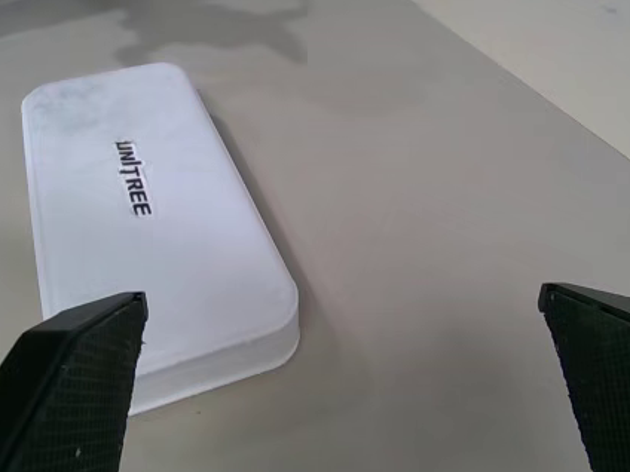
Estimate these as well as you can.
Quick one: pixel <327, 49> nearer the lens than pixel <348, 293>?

No.

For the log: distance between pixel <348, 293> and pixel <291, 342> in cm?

3.5 cm.

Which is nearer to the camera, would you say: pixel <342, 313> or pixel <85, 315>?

Pixel <85, 315>.

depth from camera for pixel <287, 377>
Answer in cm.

20.3 cm.

